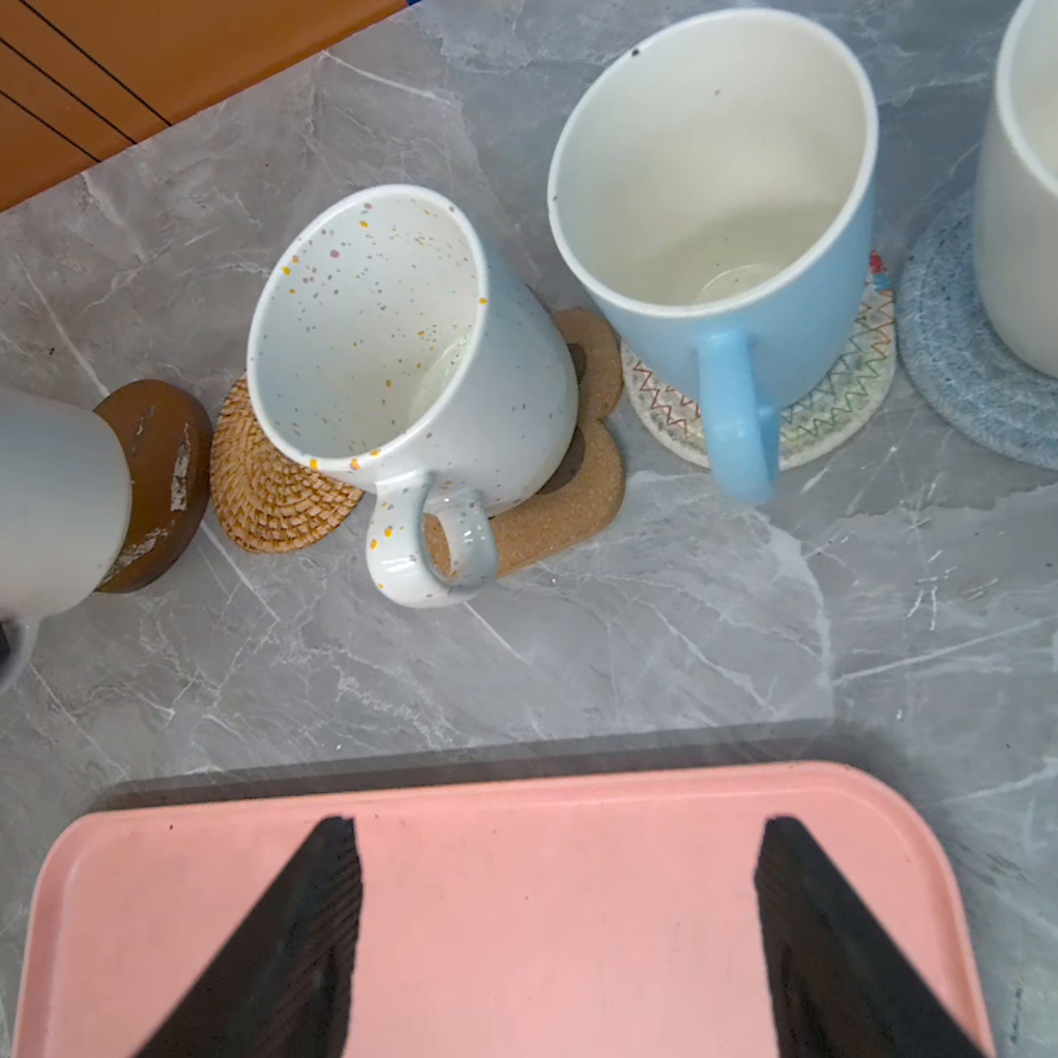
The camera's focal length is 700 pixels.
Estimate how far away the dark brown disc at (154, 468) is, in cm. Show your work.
Actual span ≈ 10.4 cm
Opposite edges: (154, 380), (155, 581)
Span in pixels = √((155 - 154)² + (581 - 380)²) = 201 px
Distance = focal length × actual span / span in pixels = 700 × 10.4 / 201 = 36.2 cm
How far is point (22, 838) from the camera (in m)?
0.347
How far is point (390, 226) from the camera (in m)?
0.239
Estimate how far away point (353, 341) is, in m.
0.267
